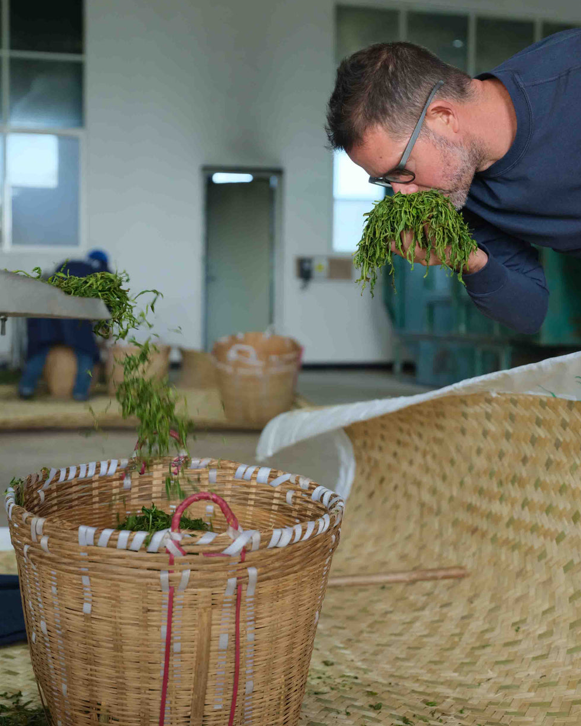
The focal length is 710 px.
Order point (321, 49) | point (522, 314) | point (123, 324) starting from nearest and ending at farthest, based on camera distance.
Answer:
point (123, 324), point (522, 314), point (321, 49)

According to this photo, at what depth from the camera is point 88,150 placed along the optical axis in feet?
21.6

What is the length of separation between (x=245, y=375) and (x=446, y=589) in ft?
7.54

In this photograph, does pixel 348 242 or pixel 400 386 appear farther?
pixel 348 242

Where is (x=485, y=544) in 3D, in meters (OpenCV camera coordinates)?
(0.48, 0.45, 1.75)

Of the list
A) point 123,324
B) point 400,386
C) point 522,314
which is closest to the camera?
point 123,324

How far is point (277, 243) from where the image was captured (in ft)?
23.1

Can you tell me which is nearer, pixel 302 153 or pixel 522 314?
pixel 522 314

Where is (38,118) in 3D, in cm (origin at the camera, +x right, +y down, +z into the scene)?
(-230, -223, 652)

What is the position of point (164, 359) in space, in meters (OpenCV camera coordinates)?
(-0.90, -0.03, 5.10)

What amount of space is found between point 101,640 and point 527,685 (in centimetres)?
82

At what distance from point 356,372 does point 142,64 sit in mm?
3508

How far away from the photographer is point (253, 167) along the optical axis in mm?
6837

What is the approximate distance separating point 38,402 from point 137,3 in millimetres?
4053

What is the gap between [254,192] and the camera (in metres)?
7.05

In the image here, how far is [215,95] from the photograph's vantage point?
670cm

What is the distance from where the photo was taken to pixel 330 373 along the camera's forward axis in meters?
6.87

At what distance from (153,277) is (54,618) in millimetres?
6060

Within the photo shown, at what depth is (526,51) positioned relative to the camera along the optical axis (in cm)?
135

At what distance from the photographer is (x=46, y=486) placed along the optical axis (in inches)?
44.0

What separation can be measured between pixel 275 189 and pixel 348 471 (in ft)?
17.3

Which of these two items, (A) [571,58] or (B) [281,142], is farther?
(B) [281,142]

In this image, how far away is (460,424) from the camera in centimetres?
183
